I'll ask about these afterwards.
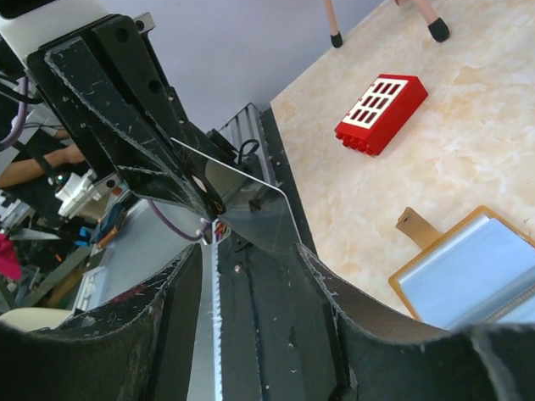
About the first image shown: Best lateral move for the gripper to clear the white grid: left.
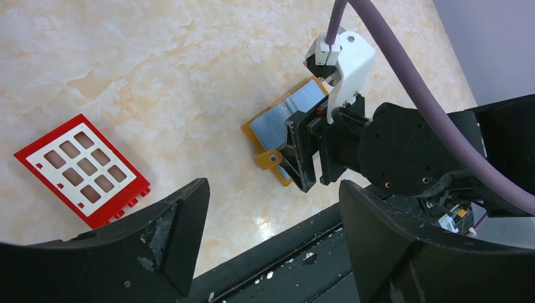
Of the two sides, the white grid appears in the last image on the left.
